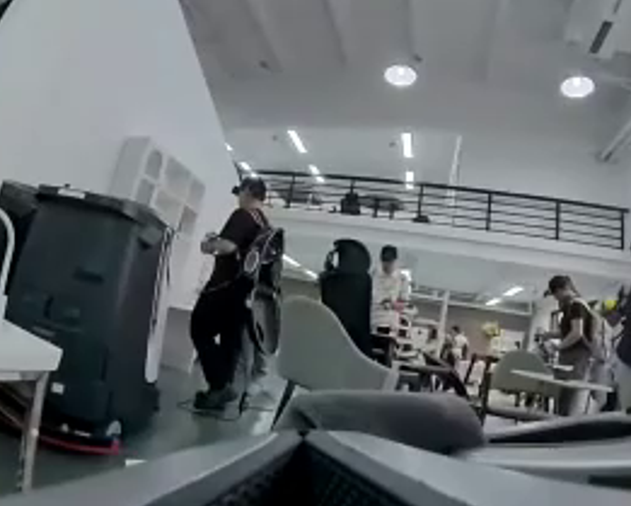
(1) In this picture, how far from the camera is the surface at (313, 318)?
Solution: 1.08 m
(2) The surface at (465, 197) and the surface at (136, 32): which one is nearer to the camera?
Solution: The surface at (136, 32)
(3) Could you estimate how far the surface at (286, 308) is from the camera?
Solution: 1.18 m
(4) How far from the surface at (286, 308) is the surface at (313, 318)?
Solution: 0.13 m
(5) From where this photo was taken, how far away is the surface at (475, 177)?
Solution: 6.64 m
